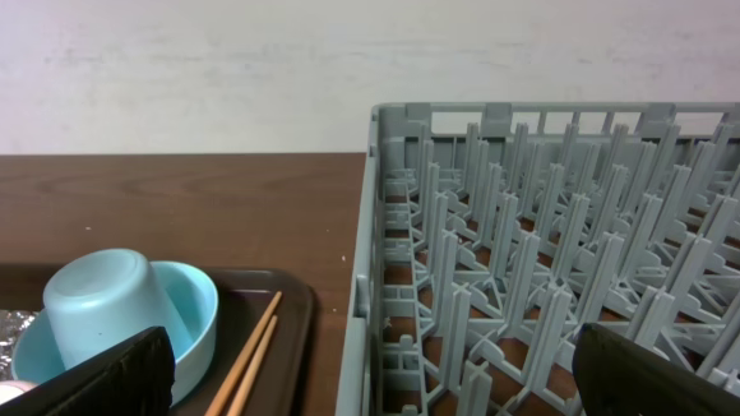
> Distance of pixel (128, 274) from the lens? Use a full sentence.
In this image, the depth of pixel (128, 274) is roughly 24.5 cm.
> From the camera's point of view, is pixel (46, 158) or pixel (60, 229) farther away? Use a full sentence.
Depth comparison of pixel (60, 229) and pixel (46, 158): the farther is pixel (46, 158).
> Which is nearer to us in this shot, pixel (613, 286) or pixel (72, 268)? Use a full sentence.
In this photo, of pixel (613, 286) and pixel (72, 268), the one closer to the camera is pixel (72, 268).
